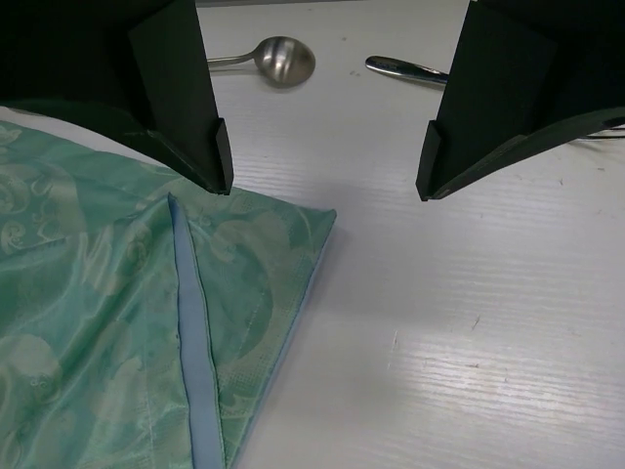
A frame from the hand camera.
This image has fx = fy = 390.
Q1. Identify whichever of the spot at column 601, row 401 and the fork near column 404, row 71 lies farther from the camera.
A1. fork near column 404, row 71

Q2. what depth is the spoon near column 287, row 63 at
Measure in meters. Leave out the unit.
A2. 0.321

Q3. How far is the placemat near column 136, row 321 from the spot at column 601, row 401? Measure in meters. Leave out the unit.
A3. 0.283

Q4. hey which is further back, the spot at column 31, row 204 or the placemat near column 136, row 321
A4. spot at column 31, row 204

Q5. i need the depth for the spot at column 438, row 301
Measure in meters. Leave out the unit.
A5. 0.237

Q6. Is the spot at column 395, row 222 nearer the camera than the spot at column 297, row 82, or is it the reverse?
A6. spot at column 395, row 222

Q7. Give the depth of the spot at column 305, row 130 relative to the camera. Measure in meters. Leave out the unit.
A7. 0.302

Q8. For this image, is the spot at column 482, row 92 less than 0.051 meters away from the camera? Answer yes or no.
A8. no

